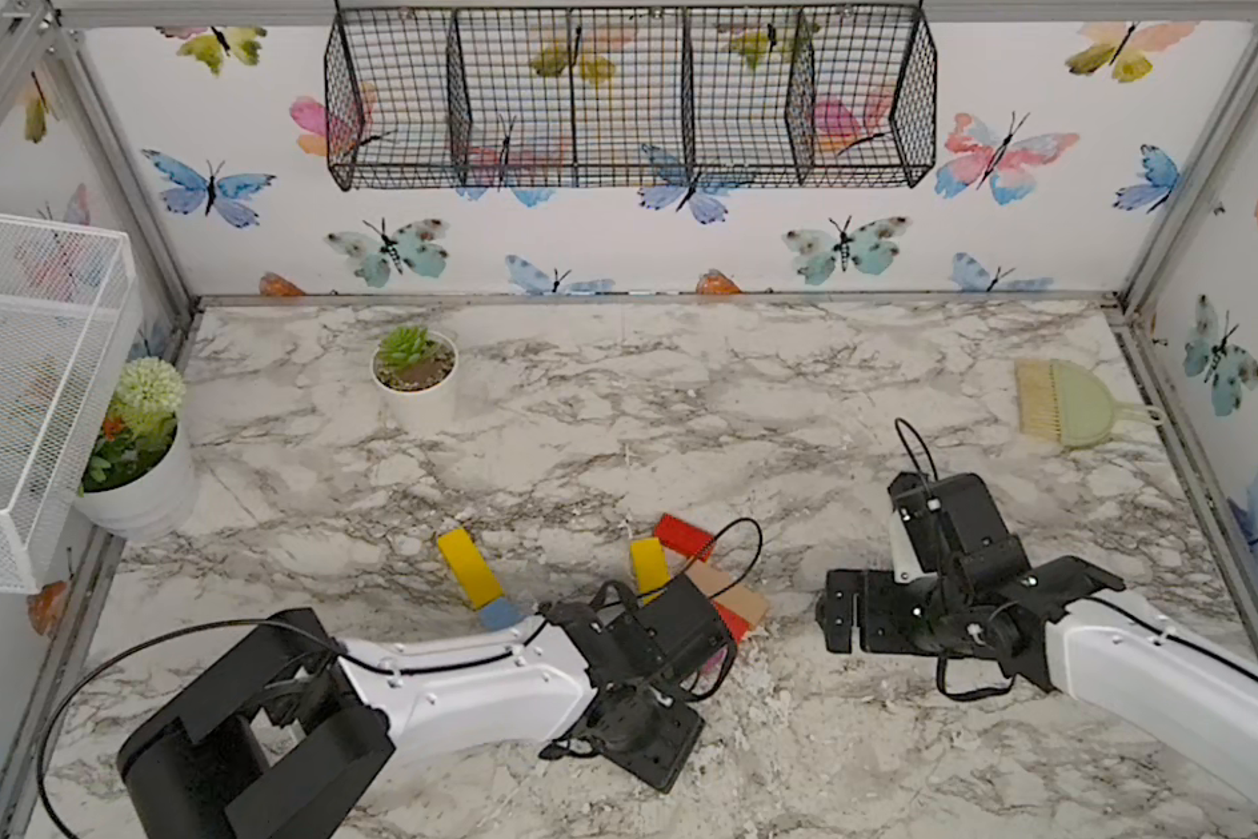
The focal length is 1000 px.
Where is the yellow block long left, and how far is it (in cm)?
(483, 588), 98.3 cm
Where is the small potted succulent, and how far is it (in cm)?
(415, 366), 105.8 cm
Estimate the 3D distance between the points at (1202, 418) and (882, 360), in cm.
36.5
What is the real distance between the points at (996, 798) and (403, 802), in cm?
50.8
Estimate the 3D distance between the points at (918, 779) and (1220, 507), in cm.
51.0
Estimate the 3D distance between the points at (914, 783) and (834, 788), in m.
0.07
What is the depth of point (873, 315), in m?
1.22
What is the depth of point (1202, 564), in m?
1.00
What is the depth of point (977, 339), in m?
1.20
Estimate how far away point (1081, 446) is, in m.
1.09
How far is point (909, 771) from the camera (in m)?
0.88
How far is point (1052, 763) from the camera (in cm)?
87.9
